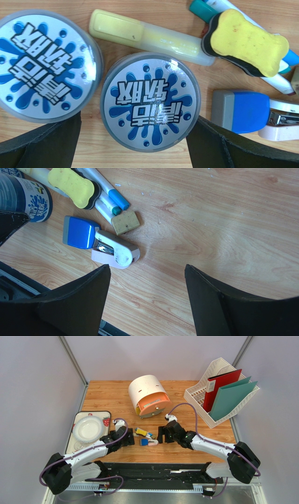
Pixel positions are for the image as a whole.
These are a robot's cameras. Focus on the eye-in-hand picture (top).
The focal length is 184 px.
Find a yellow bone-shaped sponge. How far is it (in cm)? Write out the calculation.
Location: (247, 41)
Opposite edges: (209, 26), (281, 61)
Apparent size = √((281 - 209)² + (61 - 26)²) = 80 px
Real size ≈ 7.2 cm
Depth = focal length · real size / apparent size = 184 · 7.2 / 80 = 16.6 cm
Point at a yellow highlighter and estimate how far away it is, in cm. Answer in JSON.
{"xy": [149, 37], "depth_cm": 15.9}
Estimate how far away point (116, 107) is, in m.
0.106
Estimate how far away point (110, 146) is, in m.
0.190
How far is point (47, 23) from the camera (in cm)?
9.3
